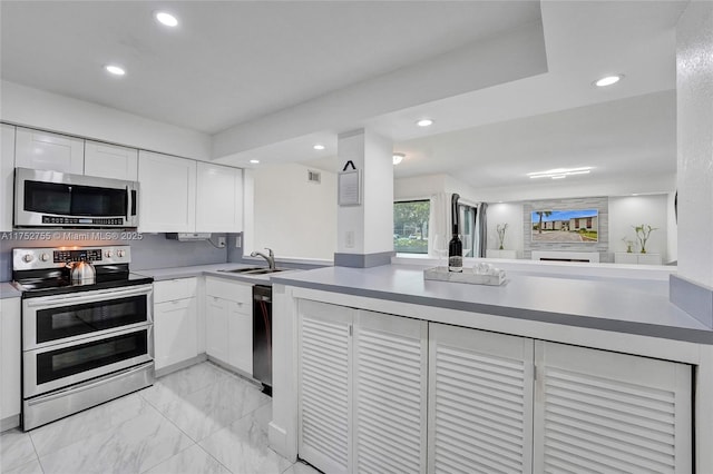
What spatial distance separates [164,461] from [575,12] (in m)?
2.84

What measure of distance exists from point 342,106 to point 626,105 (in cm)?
238

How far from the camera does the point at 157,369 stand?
9.00 ft

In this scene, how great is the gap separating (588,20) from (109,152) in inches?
133

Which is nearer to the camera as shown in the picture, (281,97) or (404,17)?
(404,17)

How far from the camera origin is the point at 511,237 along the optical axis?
734 cm

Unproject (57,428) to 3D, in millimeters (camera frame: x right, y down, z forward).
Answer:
(-1957, 1258, 2053)

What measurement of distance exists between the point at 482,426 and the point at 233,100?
106 inches

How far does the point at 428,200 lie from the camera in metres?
5.73

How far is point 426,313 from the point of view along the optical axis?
4.26ft

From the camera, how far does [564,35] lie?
1251 mm

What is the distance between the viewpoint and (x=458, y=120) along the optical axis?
216 centimetres

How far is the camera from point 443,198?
17.8ft

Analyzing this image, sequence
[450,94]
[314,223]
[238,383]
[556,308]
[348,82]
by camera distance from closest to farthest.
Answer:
[556,308] → [450,94] → [348,82] → [238,383] → [314,223]

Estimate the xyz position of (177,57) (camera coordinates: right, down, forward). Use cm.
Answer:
(-108, -109, 190)

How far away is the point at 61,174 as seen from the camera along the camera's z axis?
2396 mm

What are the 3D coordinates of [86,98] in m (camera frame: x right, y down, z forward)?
(-2.12, -1.09, 2.46)

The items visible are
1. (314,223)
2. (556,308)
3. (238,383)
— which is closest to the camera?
(556,308)

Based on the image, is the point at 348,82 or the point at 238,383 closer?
the point at 348,82

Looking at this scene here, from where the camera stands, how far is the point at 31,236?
2.55 m

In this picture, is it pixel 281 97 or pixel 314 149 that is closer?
pixel 281 97

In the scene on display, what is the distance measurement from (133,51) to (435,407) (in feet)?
8.18

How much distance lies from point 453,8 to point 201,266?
3.35 meters
